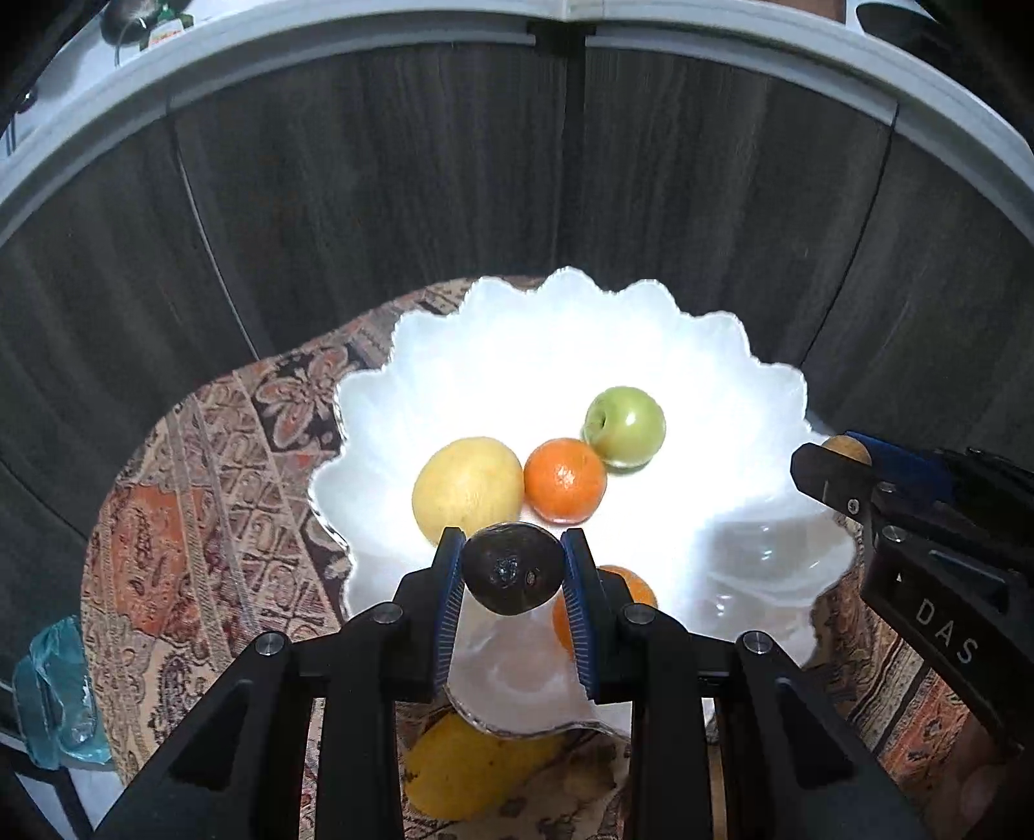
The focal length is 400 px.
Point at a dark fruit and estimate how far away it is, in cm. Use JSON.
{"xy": [511, 564], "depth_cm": 10.1}
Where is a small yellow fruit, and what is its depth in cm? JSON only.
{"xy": [468, 488], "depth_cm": 17.6}
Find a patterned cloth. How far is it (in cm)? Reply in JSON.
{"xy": [210, 549], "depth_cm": 20.2}
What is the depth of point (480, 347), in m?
0.26
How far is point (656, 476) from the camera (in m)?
0.24
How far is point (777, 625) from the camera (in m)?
0.14
